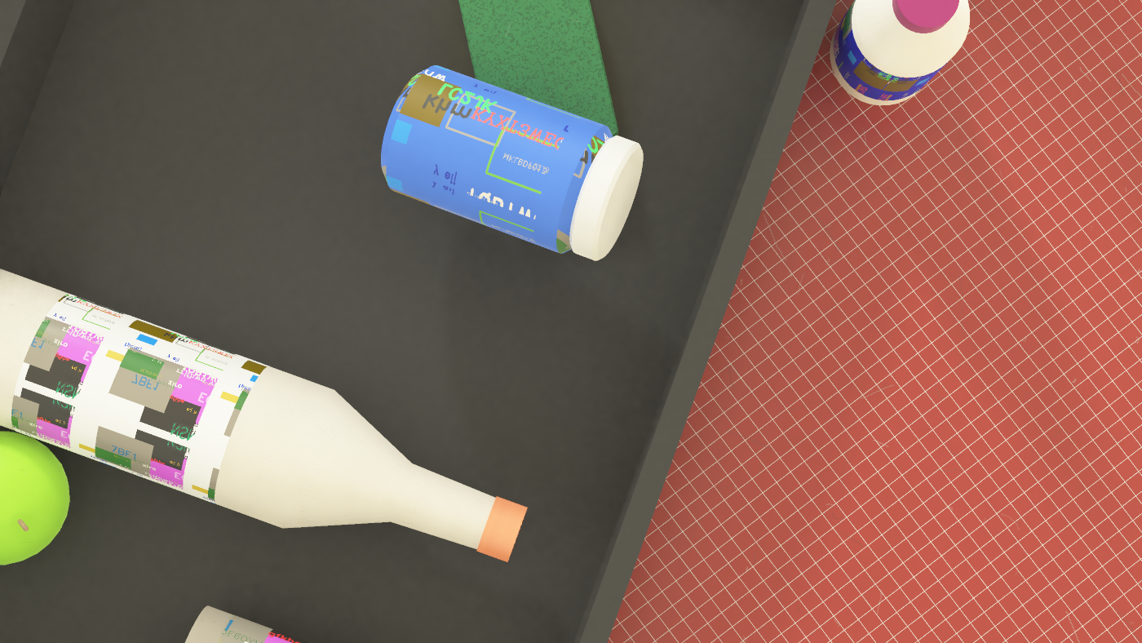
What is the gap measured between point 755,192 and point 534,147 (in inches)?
4.63

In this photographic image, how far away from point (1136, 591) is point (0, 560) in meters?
0.60

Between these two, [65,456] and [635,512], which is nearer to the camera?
[635,512]

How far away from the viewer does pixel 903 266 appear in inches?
40.29

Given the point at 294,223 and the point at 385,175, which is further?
the point at 294,223

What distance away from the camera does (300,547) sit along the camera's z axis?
1.01 meters

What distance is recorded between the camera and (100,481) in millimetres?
1011

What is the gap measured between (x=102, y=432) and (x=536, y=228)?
241 millimetres

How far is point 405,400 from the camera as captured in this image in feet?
3.33

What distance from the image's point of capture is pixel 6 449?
95.6 centimetres

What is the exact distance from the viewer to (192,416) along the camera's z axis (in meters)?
0.94

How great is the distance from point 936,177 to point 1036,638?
0.25 metres

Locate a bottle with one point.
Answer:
(218,424)

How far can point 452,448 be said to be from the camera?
101.3 cm

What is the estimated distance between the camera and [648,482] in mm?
940

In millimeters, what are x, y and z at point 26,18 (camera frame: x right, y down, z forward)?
(-279, -155, 965)

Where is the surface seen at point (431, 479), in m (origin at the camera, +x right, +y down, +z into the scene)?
(-0.072, 0.081, 0.964)
